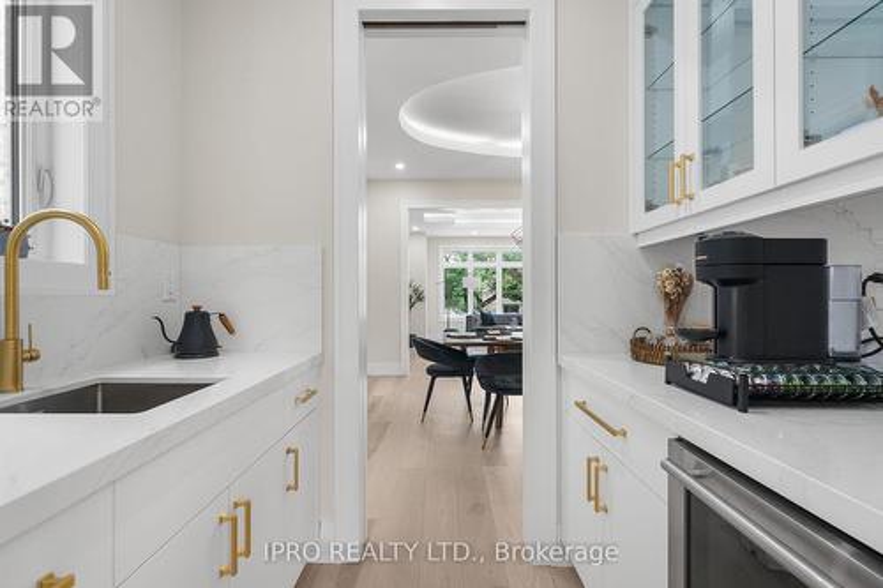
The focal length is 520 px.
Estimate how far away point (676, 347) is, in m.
1.767
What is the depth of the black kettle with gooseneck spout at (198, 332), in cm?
192.9
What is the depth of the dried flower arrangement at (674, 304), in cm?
195.6
